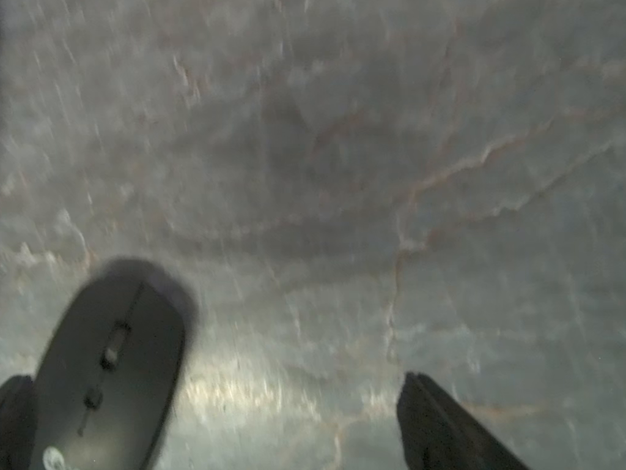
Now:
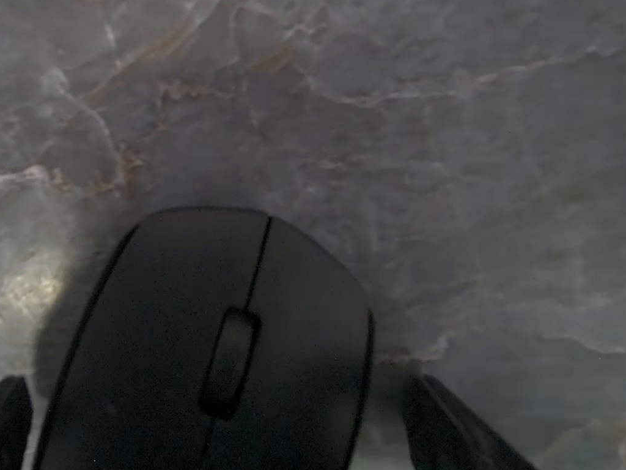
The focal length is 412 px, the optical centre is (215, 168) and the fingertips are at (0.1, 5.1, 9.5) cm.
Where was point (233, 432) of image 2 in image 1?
[113, 377]
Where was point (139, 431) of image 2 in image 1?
[73, 373]
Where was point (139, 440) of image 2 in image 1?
[72, 383]
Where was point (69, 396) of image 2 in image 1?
[46, 359]
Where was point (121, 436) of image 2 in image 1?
[65, 380]
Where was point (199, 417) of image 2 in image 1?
[99, 369]
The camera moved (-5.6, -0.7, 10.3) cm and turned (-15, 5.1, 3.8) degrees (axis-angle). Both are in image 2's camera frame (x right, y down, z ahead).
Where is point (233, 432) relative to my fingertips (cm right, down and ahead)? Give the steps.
Match in image 1: (113, 377)
Lens distortion: small
With the camera's turn undone = (113, 377) rotated by (15, -5.1, -3.8) degrees = (94, 265)
Disparity in y = 265 - 432 = -167 px
Pixels from centre = 265 - 168 = 97 px
Depth = (focal length × move down - pixels from centre × move ahead) / disparity = (412 × (-0.7) - 97 × 10.3) / (-167) = (-288.4 - 999.1) / (-167) = -1287.5 / (-167) = 7.7 cm
Right of the camera ≈ 0.3 cm
Down from the camera ≈ 4.6 cm
From the fingertips = (right, down, depth) - fingertips = (0.3, 4.6, 7.7) - (0.1, 5.1, 9.5) = (0.2, -0.5, -1.8) cm
Between the fingers? maybe
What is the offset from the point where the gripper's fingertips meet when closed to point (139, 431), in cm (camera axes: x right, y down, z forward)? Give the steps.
Match in image 1: (73, 373)
Lens distortion: small
With the camera's turn undone = (73, 373) rotated by (15, -5.1, -3.8) degrees = (55, 265)
Disparity in y = 265 - 431 = -166 px
Pixels from centre = 265 - 168 = 97 px
Depth = (focal length × move down - pixels from centre × move ahead) / disparity = (412 × (-0.7) - 97 × 10.3) / (-166) = (-288.4 - 999.1) / (-166) = -1287.5 / (-166) = 7.8 cm
Right of the camera ≈ -1.4 cm
Down from the camera ≈ 4.6 cm
From the fingertips = (right, down, depth) - fingertips = (-1.4, 4.6, 7.8) - (0.1, 5.1, 9.5) = (-1.5, -0.5, -1.7) cm
Between the fingers? maybe
